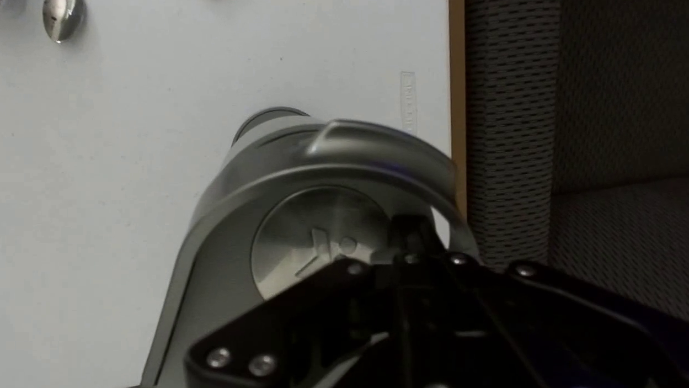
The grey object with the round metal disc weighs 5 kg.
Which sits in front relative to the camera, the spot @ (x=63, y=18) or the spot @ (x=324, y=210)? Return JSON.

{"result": "spot @ (x=324, y=210)"}

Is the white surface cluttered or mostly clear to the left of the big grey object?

The white surface is mostly clear there.

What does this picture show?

A black gripper is over a grey object with a round metal disc, on a white surface beside dark textured fabric.

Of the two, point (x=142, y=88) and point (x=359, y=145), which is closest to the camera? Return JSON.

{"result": "point (x=359, y=145)"}

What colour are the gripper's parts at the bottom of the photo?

The gripper's parts are black.

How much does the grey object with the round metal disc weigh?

It weighs 5 kg.

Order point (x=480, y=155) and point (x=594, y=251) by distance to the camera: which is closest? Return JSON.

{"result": "point (x=480, y=155)"}

